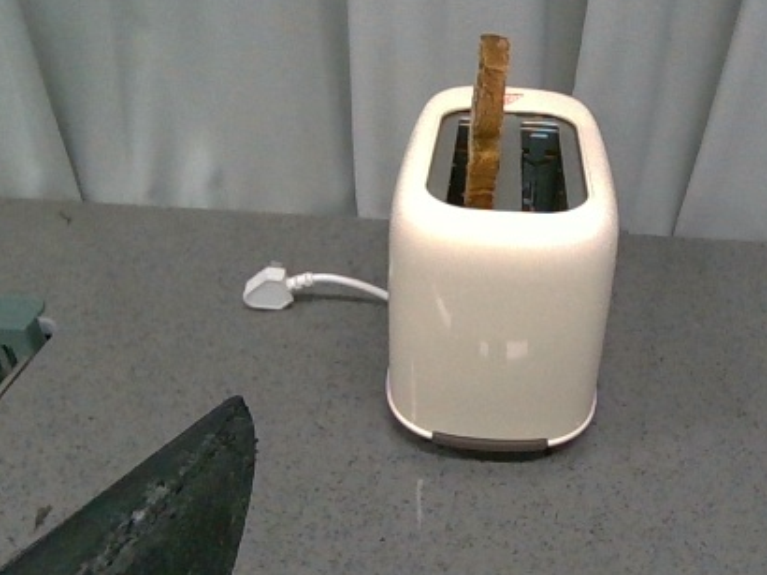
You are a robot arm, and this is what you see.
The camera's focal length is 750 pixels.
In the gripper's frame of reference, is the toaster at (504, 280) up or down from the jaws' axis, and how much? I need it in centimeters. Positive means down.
12.3
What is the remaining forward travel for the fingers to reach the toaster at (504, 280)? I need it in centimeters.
26.0
